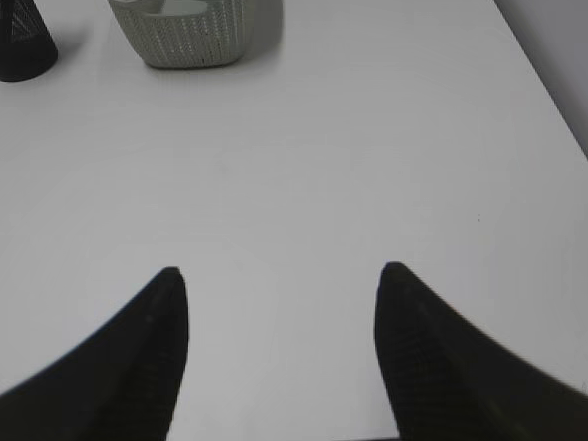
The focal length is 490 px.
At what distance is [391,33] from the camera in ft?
1.807

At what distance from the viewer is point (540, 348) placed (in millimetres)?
339

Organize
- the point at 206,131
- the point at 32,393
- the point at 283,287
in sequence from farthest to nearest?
the point at 206,131
the point at 283,287
the point at 32,393

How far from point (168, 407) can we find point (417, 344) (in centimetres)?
5.3

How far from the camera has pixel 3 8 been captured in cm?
48.3

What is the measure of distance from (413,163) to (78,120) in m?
0.335

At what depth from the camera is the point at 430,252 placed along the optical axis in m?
0.385

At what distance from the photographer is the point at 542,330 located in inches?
13.63

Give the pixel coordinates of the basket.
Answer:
(190, 25)

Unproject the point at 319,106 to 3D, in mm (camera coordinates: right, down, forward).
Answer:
(26, -115, 489)

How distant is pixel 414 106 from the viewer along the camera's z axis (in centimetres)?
48.2

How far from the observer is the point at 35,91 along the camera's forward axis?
0.527 meters

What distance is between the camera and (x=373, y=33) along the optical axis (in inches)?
21.76

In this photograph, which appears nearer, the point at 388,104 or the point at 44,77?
the point at 388,104

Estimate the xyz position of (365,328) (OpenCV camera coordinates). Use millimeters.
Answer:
(50, 76, 351)

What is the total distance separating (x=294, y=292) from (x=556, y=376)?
0.182 m

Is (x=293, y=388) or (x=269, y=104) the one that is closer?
(x=293, y=388)

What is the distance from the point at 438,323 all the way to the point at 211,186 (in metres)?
0.363
